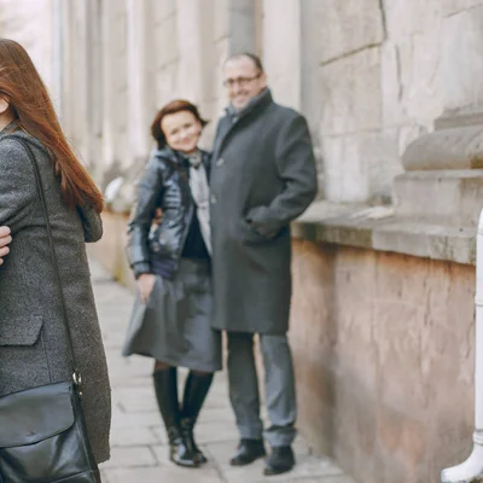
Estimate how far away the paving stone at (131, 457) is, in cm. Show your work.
Endpoints: (105, 466), (157, 465)
Actual size: about 26.6 cm
Size in pixels = sqrt((157 - 105)^2 + (466 - 465)^2) = 52 px
Focal length: about 1100 px
Distance from the camera = focal length * actual size / size in pixels = 1100 * 26.6 / 52 = 562.7 cm
